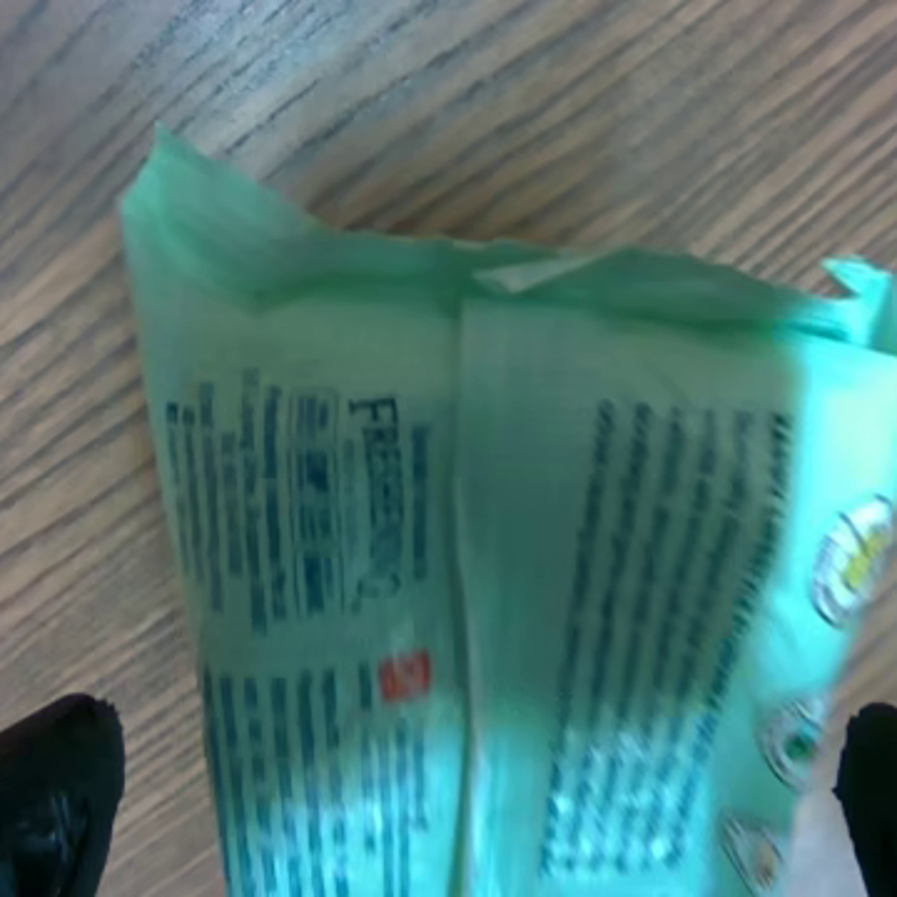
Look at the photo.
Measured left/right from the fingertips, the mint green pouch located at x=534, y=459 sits 0.4 centimeters right.
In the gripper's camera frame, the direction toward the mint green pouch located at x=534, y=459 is up.
